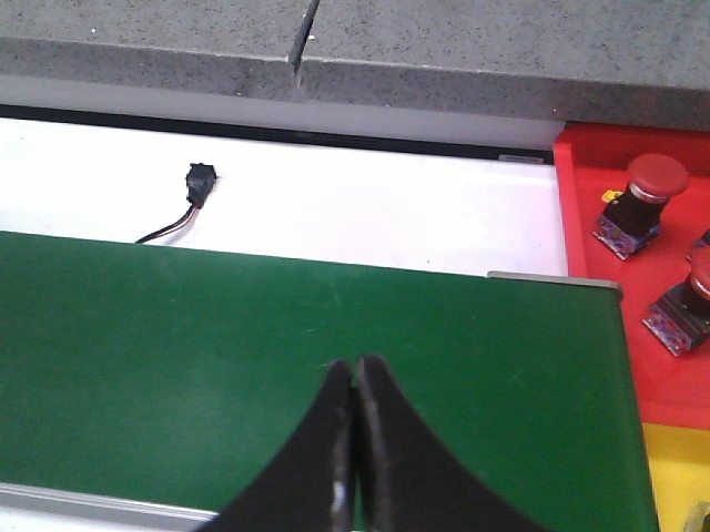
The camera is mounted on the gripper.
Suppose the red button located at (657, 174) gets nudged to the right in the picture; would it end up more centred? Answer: No.
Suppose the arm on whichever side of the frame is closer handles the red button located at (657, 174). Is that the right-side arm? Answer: Yes.
